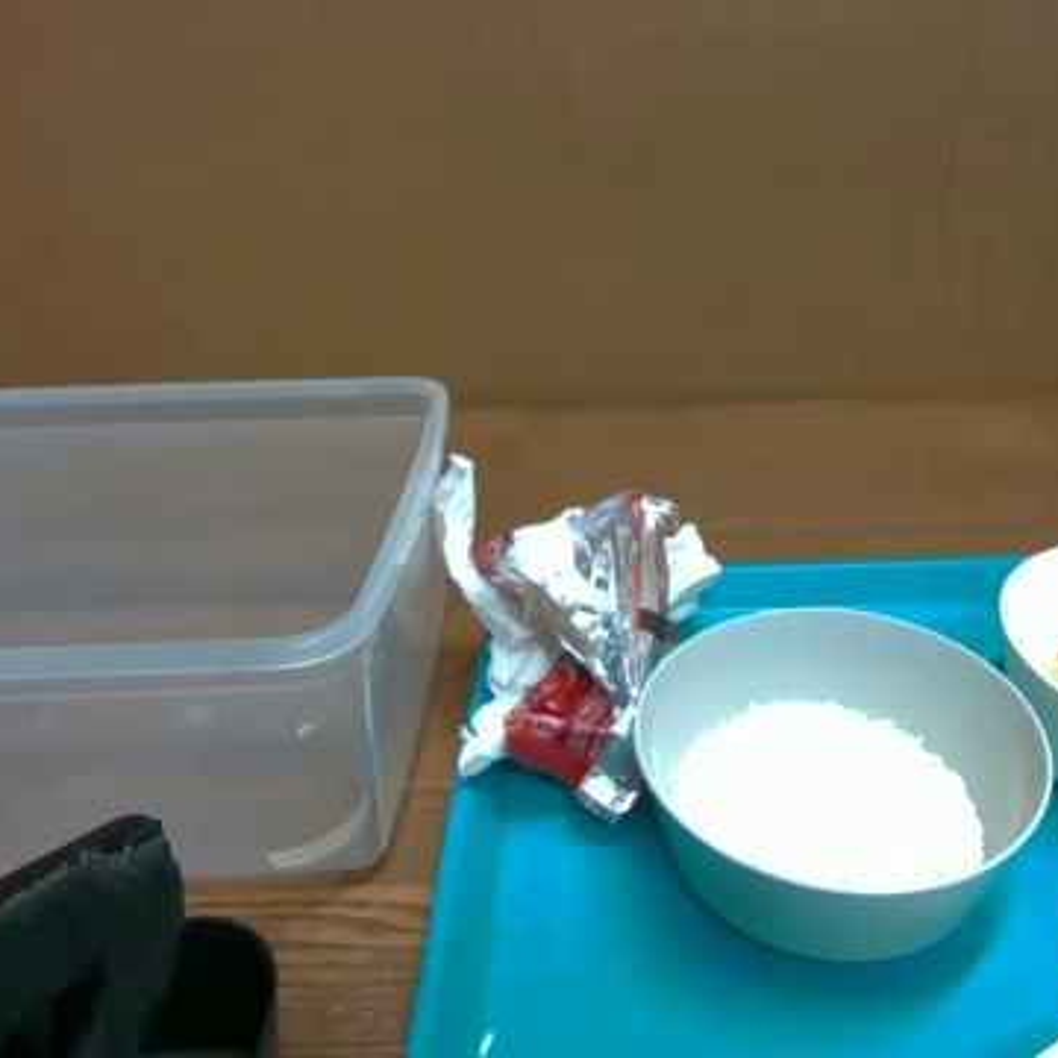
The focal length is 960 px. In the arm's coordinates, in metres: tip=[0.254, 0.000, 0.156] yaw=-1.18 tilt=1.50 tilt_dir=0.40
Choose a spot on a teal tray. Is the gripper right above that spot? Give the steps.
Teal tray: pixel (583, 965)
Where the gripper would land: below the image
Error right in the image ≈ -0.016 m
Error up in the image ≈ 0.106 m
Image right, in the arm's axes = (cos(yaw), sin(yaw)) = (cos(-1.18), sin(-1.18)) = (0.381, -0.925)
Image up, in the arm's axes = (-sin(yaw), cos(yaw)) = (0.925, 0.381)
Move = error right × image right + error up × image up = -0.016 × (0.381, -0.925) + 0.106 × (0.925, 0.381) = (0.092, 0.055) m
Target = tip + move = (0.254, 0.000) + (0.092, 0.055) = (0.346, 0.055) m
Distance to move = √(0.092² + 0.055²) = 0.107 m
Lined up (within 0.02 m)? 0.107 ≥ 0.02, so no
